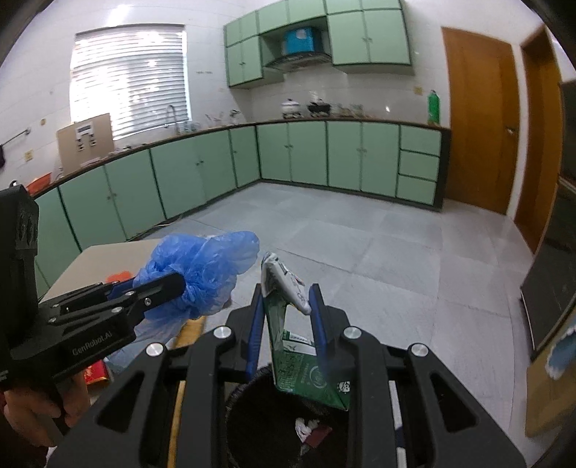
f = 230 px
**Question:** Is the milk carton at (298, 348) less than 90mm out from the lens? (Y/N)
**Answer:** N

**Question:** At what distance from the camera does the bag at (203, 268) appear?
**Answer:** 176mm

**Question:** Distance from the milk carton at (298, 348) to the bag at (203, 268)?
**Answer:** 104mm

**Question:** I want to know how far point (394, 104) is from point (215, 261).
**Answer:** 2506mm

